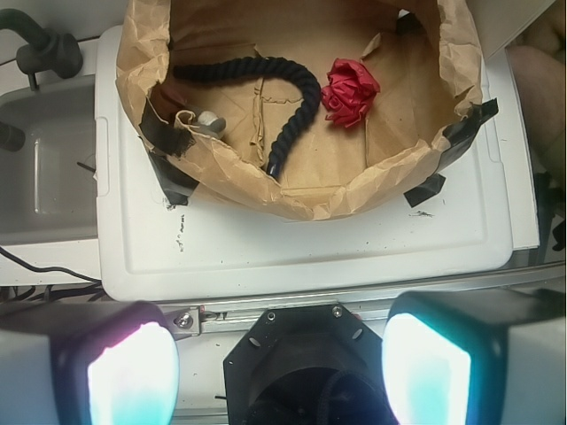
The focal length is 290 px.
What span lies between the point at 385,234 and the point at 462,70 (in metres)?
0.154

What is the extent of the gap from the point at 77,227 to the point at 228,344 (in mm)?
202

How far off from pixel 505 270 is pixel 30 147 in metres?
0.559

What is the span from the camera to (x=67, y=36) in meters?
0.281

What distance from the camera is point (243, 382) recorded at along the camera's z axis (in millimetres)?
246

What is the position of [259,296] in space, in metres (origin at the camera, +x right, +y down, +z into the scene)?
(-0.010, 0.077, 0.285)

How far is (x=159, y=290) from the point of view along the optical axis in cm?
28.2

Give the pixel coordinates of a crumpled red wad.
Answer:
(350, 92)

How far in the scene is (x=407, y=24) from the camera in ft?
0.906

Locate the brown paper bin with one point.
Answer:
(291,191)

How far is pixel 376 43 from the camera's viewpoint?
0.894ft

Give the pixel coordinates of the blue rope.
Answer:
(309, 89)

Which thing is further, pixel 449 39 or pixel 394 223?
pixel 394 223

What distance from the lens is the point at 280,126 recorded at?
28.7 centimetres

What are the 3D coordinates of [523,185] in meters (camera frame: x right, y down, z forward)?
(0.269, -0.033, 0.288)

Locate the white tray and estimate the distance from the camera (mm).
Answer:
(291, 247), 286 mm

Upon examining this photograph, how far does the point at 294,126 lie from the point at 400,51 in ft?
0.449

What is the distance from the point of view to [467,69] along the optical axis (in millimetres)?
186

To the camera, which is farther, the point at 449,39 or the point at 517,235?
the point at 517,235

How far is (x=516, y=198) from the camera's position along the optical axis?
28.8cm
